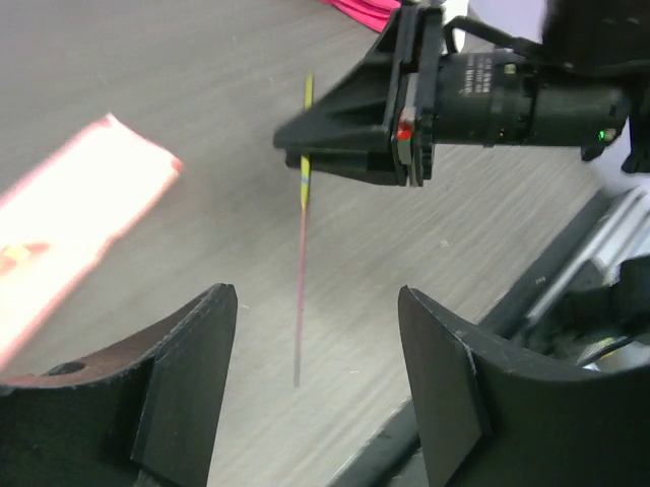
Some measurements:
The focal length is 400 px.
Q1. Determine whether the spot at pixel 197,188 is located at a distance greater than 0.16m from the camera.
(A) Yes
(B) No
A1. A

Q2. At what distance from the camera does the spot at pixel 53,125 appear?
(A) 0.650m
(B) 0.359m
A2. B

Q3. Camera distance of the spot at pixel 153,391?
(A) 0.580m
(B) 0.077m
(C) 0.150m
(D) 0.295m
A3. B

